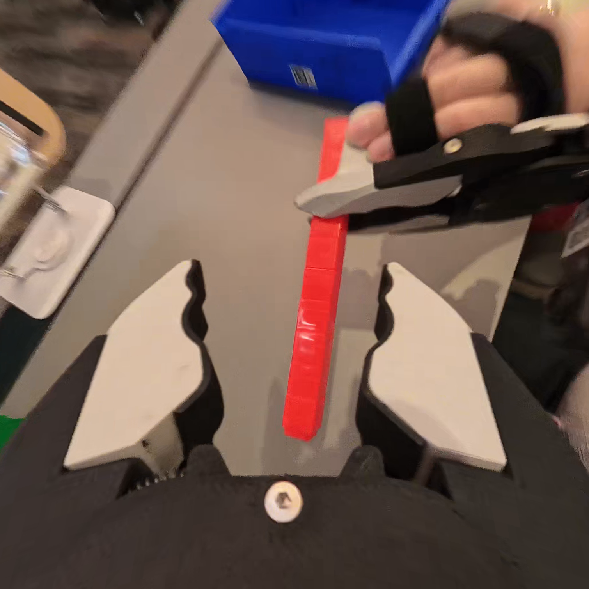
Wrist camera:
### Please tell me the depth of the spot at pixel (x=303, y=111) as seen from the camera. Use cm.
About 49cm.

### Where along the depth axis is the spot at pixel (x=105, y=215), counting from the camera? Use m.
About 0.54m.

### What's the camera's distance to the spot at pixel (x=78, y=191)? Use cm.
About 58cm.

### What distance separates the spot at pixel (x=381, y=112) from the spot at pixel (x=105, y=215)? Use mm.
About 525mm.

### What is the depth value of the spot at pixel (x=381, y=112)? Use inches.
About 7in.

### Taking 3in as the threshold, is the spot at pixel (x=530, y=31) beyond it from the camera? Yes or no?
Yes.

